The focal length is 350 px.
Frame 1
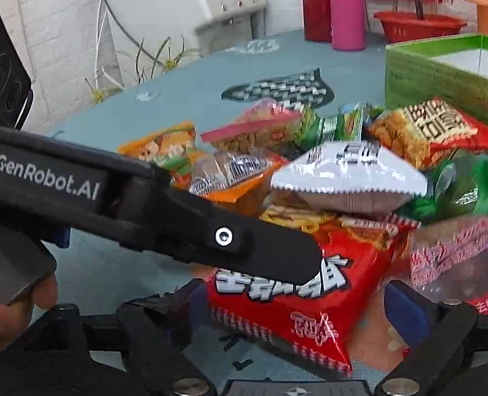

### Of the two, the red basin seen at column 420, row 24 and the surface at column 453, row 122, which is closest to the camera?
The surface at column 453, row 122.

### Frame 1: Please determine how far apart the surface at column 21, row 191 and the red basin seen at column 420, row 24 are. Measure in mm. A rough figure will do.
613 mm.

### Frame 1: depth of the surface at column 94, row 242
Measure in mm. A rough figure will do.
240 mm.

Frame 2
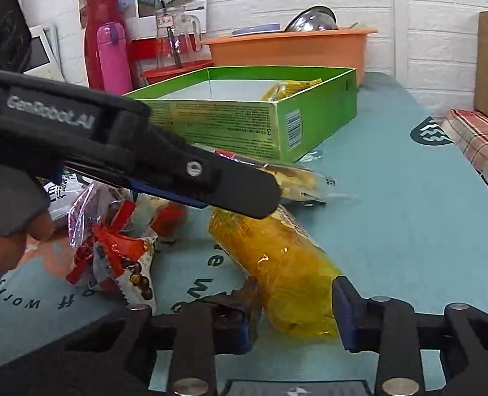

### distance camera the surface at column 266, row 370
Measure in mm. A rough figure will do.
151 mm.

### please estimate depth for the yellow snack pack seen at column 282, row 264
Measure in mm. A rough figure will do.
137 mm.

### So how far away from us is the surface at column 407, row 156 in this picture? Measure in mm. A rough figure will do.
330 mm.

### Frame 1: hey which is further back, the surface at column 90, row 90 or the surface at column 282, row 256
The surface at column 90, row 90.

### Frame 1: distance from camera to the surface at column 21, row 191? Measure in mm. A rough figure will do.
69 mm.

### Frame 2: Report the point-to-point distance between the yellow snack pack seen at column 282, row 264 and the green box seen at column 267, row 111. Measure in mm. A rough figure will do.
202 mm.

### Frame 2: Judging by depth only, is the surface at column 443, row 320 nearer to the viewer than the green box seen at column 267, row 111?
Yes.

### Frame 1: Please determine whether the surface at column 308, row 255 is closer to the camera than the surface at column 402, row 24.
Yes.

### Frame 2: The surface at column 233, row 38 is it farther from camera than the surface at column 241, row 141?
Yes.

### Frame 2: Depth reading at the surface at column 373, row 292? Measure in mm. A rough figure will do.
182 mm.

